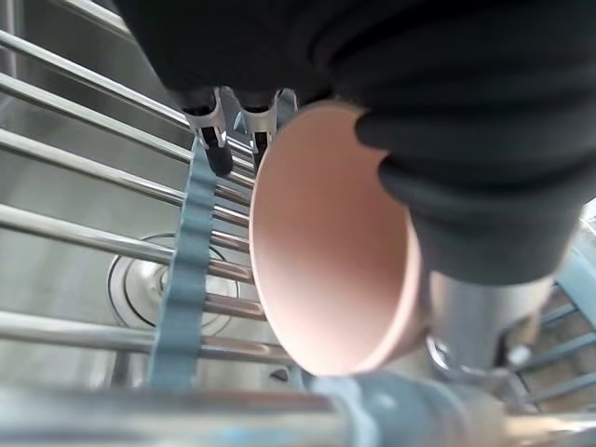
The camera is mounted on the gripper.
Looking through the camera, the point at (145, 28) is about 70 mm away.
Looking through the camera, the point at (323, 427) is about 79 mm away.
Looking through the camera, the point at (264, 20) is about 61 mm away.
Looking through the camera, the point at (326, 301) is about 125 mm away.
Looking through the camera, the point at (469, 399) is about 83 mm away.
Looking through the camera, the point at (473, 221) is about 58 mm away.
